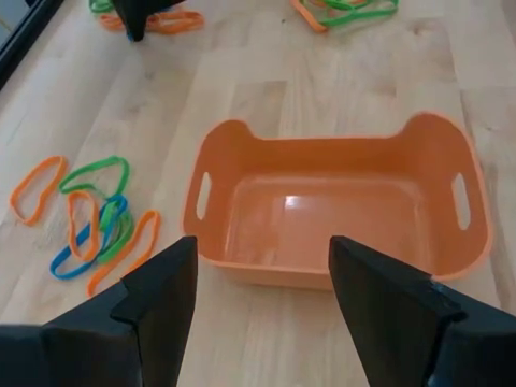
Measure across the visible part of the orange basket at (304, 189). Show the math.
Real size ≈ 15.6 cm
Opposite edges: (185, 208), (484, 196)
Apparent size = √((484 − 185)² + (208 − 196)²) = 299 px
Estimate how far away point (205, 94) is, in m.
0.34
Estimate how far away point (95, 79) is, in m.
0.39
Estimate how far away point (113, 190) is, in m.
0.30
